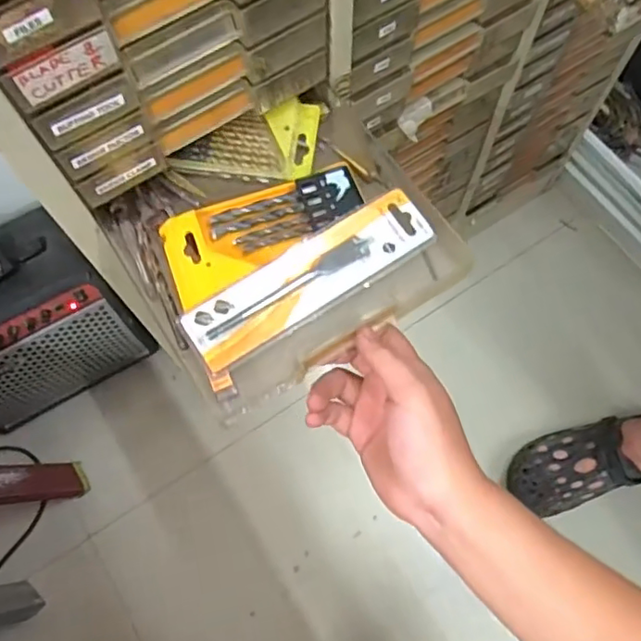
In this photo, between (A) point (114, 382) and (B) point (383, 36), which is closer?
(B) point (383, 36)

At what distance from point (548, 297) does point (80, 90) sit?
3.156 ft

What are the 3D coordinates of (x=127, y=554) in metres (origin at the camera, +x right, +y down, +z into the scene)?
(-0.314, 0.380, 0.953)

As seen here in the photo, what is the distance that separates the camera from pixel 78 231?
0.474 metres

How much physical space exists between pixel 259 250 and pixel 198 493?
587 mm

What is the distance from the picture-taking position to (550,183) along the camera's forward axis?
1153 mm

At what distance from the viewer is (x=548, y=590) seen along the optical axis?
36.4 cm

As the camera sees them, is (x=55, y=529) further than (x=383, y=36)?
Yes

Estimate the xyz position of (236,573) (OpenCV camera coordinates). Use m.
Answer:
(-0.132, 0.398, 0.921)

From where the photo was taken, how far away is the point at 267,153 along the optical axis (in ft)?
1.689

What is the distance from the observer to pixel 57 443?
103.0 cm

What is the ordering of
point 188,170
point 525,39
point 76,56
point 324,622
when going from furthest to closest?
point 324,622, point 525,39, point 188,170, point 76,56

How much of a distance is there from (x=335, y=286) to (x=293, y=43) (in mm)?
197

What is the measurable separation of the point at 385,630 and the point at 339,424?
595 mm

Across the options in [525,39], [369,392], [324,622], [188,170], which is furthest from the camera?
[324,622]

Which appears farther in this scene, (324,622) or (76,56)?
(324,622)

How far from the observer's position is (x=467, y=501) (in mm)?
380

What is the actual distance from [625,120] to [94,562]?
4.494ft

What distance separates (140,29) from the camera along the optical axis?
1.242 feet

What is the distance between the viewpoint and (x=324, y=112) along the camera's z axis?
1.761 feet

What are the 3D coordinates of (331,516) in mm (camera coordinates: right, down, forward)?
(17, 315, 941)

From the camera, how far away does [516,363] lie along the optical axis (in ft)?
3.511

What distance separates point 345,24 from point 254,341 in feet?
0.854
